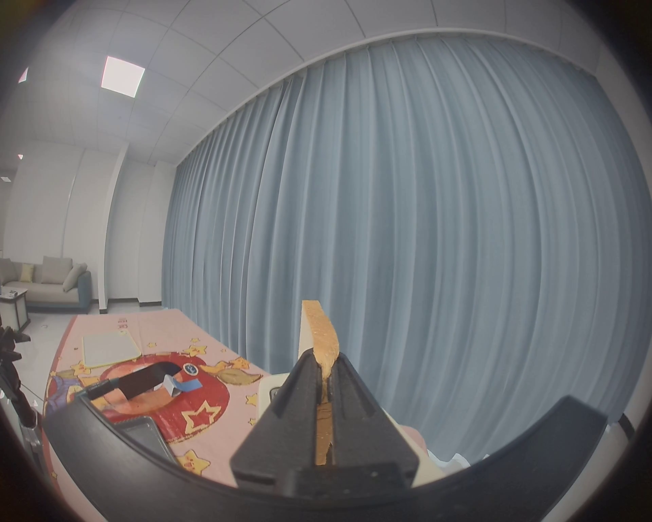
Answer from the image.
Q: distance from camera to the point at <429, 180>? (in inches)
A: 26.9 in.
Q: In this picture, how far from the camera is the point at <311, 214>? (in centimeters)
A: 97.7 cm from the camera.
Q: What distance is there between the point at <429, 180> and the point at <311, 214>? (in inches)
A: My estimate is 24.7 in.
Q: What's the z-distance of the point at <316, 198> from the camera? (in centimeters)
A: Roughly 97.7 cm.
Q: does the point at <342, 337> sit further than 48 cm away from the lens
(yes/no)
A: Yes
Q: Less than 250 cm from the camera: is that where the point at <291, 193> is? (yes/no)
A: Yes
